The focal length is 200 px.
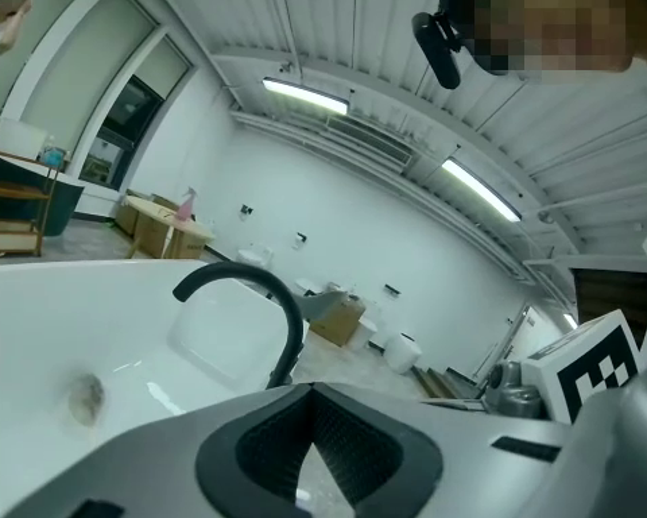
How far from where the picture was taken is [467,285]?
126.02 inches

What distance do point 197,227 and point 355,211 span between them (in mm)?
2607

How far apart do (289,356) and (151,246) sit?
258.8 cm

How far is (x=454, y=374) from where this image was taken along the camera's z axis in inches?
122.98

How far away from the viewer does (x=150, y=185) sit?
89.14 inches

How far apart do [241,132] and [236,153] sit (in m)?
0.44

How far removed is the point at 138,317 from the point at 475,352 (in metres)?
4.69

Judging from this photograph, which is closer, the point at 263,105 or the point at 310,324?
the point at 310,324

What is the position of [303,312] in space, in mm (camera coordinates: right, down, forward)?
(-122, 335, 1245)

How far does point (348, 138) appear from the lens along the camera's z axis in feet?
9.05

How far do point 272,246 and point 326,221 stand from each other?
3.211 feet

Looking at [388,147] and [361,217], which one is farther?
[361,217]

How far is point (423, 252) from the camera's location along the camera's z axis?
3.25 meters

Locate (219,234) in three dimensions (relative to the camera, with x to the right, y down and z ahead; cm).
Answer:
(-185.5, -48.7, 339.2)

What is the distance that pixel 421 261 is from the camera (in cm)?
325.1

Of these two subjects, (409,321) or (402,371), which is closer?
(402,371)

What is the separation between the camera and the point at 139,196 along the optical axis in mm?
1958

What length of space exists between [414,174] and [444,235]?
111.1 cm

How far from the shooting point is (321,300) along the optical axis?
125.7 cm

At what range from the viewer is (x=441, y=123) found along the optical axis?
172.6cm

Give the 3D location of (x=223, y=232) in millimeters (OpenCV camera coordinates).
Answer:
(-1774, -506, 3393)
